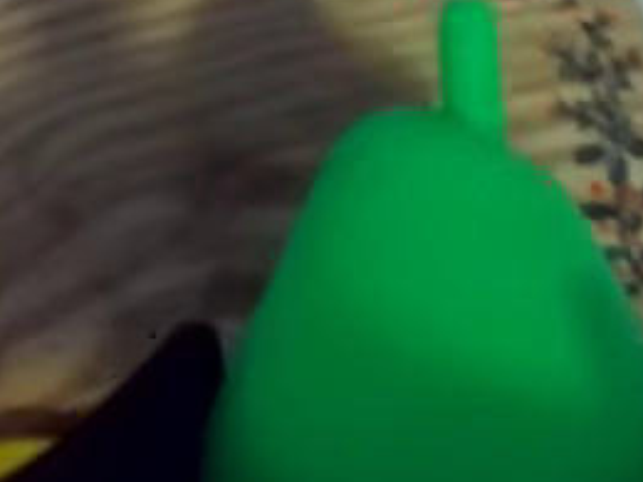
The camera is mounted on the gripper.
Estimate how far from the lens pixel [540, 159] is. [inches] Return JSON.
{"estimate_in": 8.9}

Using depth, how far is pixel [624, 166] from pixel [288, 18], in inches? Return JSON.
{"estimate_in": 3.6}

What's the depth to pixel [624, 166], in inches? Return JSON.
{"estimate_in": 9.0}

